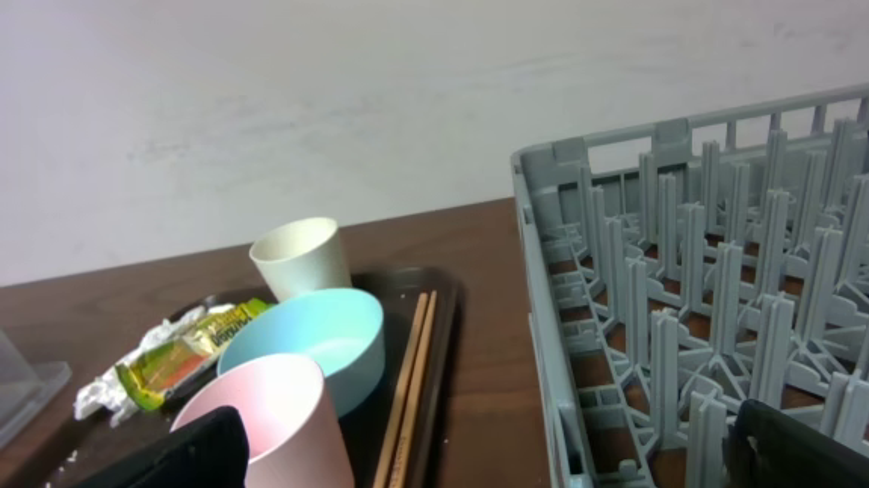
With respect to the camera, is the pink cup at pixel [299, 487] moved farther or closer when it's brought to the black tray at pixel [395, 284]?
farther

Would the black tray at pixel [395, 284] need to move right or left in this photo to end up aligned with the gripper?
right

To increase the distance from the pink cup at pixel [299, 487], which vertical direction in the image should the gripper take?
up

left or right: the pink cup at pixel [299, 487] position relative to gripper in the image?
left

